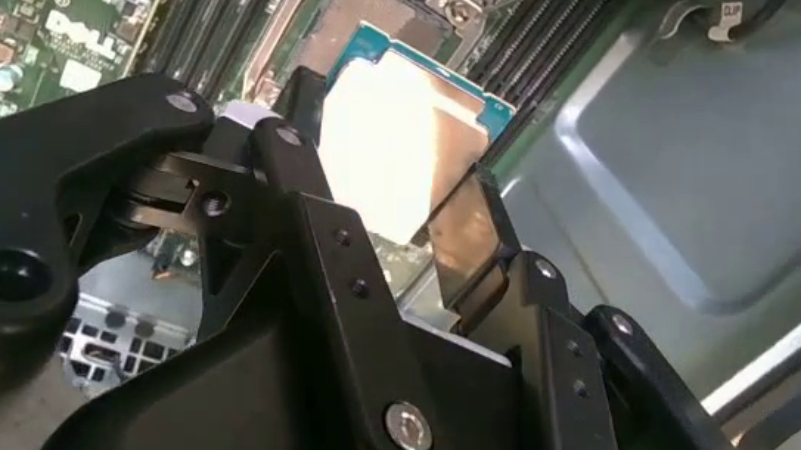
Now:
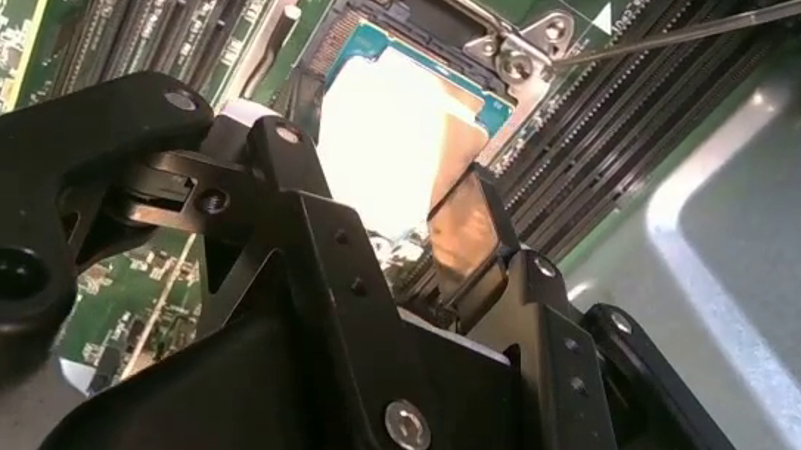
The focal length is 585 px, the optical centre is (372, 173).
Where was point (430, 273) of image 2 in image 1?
hidden
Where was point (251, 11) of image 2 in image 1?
out of view
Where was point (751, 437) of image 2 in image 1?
[608, 234]
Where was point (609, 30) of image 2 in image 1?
out of view
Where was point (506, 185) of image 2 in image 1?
hidden
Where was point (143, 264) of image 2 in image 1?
hidden
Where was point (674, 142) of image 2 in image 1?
[570, 70]
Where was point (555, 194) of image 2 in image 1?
hidden
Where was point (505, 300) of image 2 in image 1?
on the gripper
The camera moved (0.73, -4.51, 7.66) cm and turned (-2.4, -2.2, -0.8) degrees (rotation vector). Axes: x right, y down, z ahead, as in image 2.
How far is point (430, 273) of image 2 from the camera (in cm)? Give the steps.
In image 1: hidden, so can't triangulate
Depth ≈ 19.4 cm
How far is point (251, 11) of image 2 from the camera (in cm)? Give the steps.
In image 1: out of view, so can't triangulate
Depth ≈ 14.4 cm
